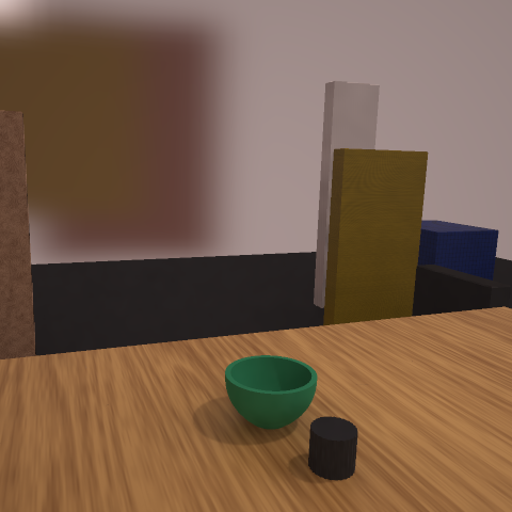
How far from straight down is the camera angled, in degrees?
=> About 79 degrees.
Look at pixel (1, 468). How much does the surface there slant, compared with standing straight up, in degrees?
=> About 90 degrees.
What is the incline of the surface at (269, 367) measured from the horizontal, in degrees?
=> About 82 degrees.
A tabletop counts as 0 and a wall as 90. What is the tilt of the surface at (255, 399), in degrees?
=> About 85 degrees.
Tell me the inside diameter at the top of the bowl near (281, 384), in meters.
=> About 0.07 m.
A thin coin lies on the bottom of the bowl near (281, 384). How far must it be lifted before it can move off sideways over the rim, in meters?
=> About 0.04 m.
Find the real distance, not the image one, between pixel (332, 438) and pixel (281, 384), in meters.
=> About 0.12 m.
